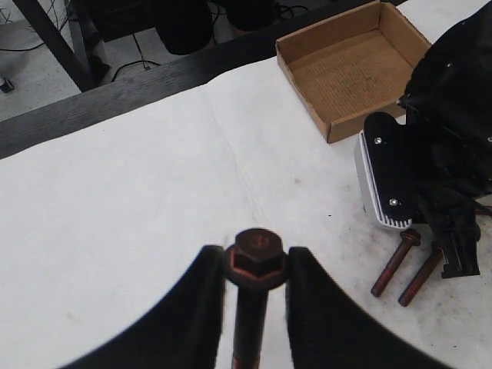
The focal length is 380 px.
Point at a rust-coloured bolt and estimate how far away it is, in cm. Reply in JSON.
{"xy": [410, 237], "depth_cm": 36.4}
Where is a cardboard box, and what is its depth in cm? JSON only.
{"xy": [349, 63], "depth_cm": 50.5}
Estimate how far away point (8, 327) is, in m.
0.382
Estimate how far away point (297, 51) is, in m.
0.510
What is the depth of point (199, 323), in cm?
7.5
